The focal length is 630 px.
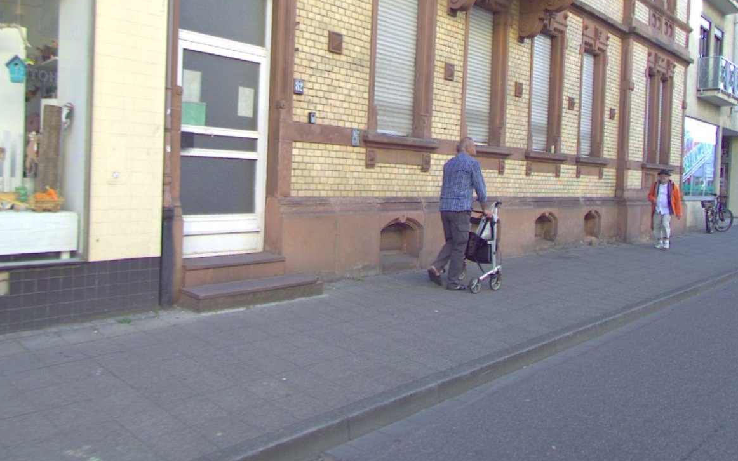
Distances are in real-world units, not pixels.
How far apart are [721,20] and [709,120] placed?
3.05 metres

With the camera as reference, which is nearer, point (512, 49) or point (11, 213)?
point (11, 213)

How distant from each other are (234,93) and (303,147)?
38.8 inches

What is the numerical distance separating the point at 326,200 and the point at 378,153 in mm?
1169

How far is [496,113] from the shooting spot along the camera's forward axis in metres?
10.7

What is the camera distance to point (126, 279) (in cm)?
517

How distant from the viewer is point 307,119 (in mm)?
7028

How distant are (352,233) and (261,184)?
1376mm

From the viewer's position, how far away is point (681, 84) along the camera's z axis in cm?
1763

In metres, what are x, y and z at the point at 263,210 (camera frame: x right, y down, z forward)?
(-1.17, -0.21, 6.90)

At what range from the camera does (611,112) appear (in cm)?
1438

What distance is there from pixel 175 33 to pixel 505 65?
255 inches

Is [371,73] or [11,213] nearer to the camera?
[11,213]

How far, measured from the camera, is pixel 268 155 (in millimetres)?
6837

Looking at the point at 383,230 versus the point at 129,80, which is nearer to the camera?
the point at 129,80

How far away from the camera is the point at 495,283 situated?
8.30m

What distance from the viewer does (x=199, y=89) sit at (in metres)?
6.06

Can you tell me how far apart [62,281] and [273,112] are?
2.96 m

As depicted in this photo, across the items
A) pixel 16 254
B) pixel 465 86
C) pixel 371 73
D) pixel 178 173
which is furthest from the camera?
pixel 465 86

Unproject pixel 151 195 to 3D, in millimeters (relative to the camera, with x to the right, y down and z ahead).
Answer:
(-1914, -293, 5340)

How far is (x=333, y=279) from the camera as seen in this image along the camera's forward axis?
736cm

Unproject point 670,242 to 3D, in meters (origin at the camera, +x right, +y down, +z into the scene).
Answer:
(6.24, 0.20, 14.39)

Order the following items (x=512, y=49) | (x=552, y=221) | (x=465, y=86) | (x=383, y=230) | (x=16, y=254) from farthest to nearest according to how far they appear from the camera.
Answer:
(x=552, y=221) → (x=512, y=49) → (x=465, y=86) → (x=383, y=230) → (x=16, y=254)
